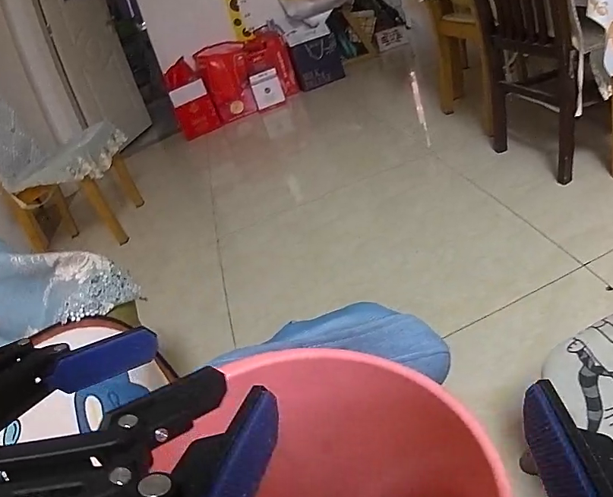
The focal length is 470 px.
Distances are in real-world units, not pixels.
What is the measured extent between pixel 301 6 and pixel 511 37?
1939 mm

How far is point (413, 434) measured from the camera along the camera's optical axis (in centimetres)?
26.1

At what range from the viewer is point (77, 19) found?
2.844m

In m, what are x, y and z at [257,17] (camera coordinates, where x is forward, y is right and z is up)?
(2.811, -0.378, 1.520)

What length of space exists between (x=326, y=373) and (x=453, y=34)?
65.34 inches

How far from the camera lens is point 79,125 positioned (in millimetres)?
2887

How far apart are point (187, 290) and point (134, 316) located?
26.40 inches

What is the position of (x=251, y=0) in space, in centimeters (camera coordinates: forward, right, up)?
(275.1, -43.0, 162.1)

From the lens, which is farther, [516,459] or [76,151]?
[76,151]

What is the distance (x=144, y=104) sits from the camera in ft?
12.013

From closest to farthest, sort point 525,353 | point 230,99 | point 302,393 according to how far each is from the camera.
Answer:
1. point 302,393
2. point 525,353
3. point 230,99

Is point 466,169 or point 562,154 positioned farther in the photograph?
point 466,169

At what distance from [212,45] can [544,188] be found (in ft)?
7.829

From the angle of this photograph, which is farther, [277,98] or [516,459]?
[277,98]

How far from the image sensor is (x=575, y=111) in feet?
3.503

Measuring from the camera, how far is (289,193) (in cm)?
169.9

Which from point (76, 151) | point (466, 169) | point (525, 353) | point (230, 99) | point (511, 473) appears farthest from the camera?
point (230, 99)

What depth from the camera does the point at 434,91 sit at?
2148 mm

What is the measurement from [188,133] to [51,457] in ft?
9.358

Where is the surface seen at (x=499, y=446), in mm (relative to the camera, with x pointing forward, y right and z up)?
(667, 307, -328)

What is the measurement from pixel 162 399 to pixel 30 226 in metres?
2.162

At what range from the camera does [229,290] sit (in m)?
1.308

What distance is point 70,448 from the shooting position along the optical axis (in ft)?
0.400
